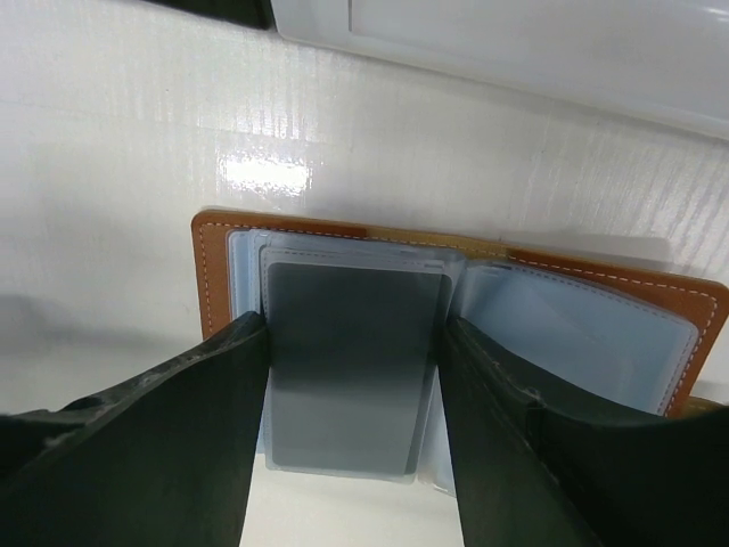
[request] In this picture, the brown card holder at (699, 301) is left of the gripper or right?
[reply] right
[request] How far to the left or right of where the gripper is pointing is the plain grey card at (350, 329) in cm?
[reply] 0.1 cm left
